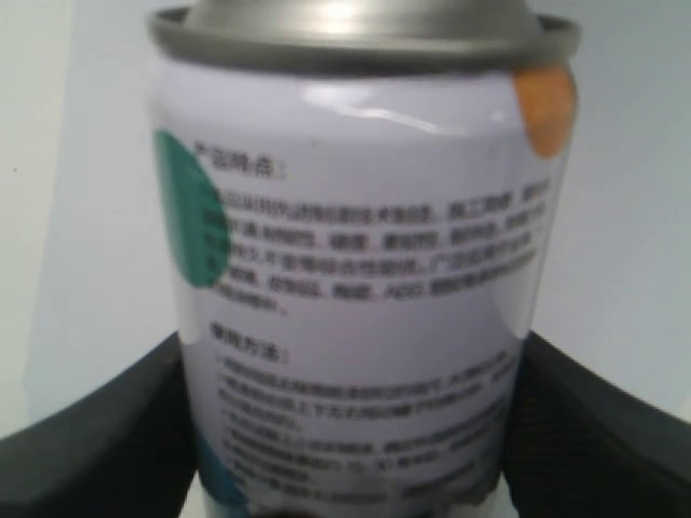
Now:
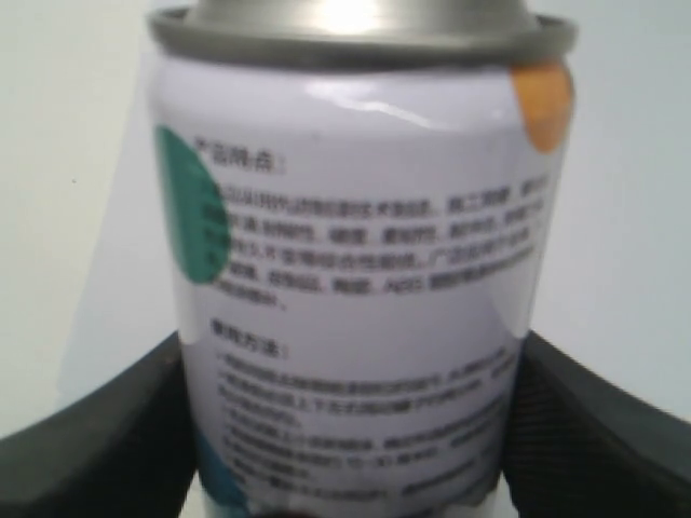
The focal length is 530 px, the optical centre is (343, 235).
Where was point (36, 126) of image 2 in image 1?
out of view
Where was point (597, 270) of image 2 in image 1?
[575, 214]
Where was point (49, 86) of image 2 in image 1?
out of view
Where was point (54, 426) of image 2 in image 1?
on the gripper
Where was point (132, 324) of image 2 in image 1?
[92, 316]
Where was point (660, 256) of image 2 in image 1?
[641, 193]
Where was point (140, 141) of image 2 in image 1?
[76, 120]
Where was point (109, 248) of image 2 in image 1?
[58, 239]
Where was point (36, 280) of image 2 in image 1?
out of view
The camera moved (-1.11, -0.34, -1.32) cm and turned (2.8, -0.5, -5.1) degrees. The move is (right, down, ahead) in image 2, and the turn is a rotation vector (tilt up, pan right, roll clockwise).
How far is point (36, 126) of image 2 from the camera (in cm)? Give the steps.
Same point in image 1: out of view, so can't triangulate
Depth by eye ≈ 21.2 cm
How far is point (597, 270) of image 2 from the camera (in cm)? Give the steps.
Same point in image 1: (575, 214)
Lens distortion: small
With the camera's turn undone = (575, 214) rotated by (-2.8, 0.5, 5.1) degrees = (580, 261)
Disparity in x = 580 - 597 = -17 px
Pixels from centre = 580 - 343 = 237 px
Depth = (focal length × move right - pixels from centre × move ahead) / disparity = (530 × (-1.11) - 237 × (-1.32)) / (-17) = (-588.3 - (-312.84)) / (-17) = -275.46 / (-17) = 16.2 cm
